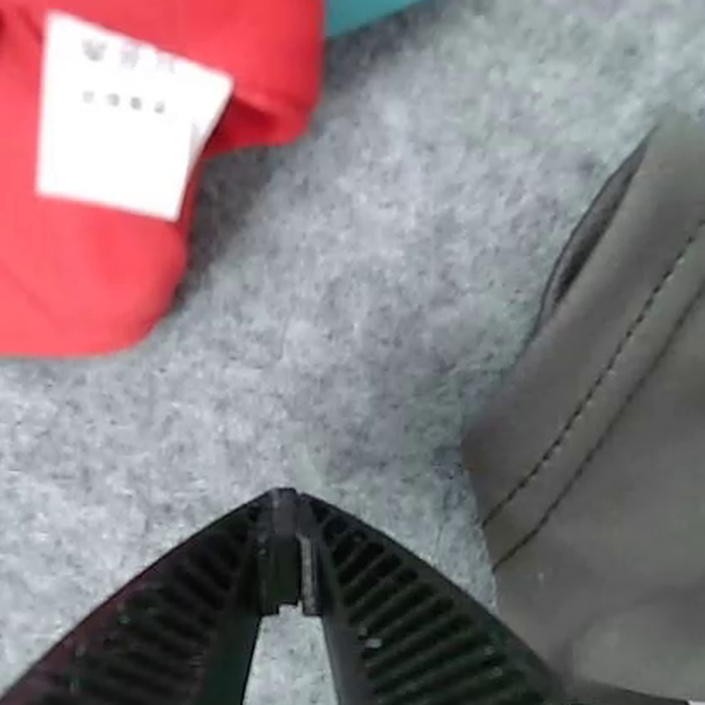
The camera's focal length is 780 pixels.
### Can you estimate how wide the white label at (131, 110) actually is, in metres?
0.016 metres

